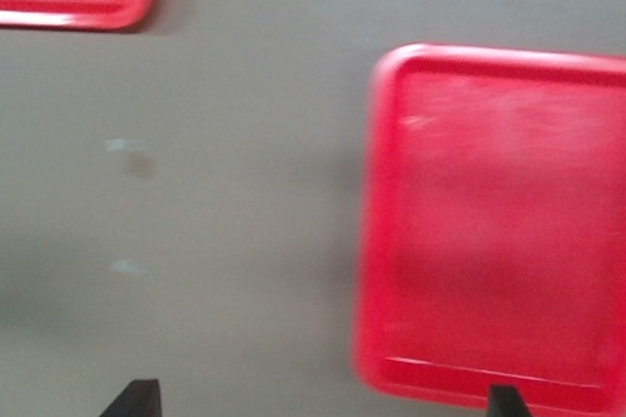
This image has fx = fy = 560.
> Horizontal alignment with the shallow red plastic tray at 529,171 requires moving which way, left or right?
right
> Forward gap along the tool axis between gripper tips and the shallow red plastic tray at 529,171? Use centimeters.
34.6 centimeters
